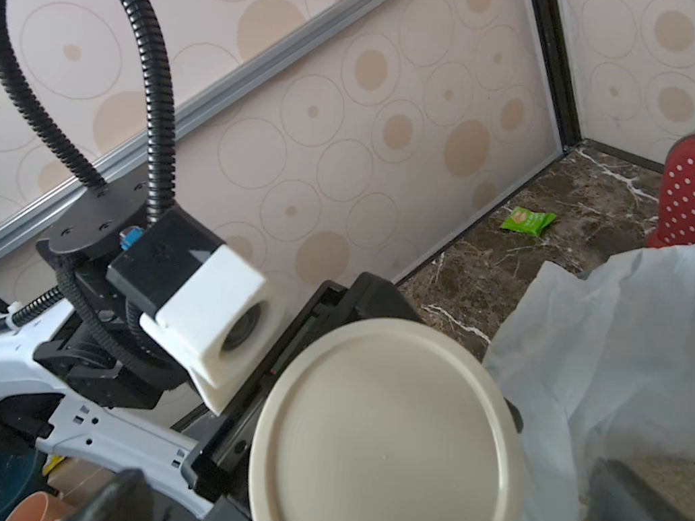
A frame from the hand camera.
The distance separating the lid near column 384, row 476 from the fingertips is 4 centimetres.
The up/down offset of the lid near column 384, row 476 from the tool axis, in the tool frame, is 3 centimetres down.
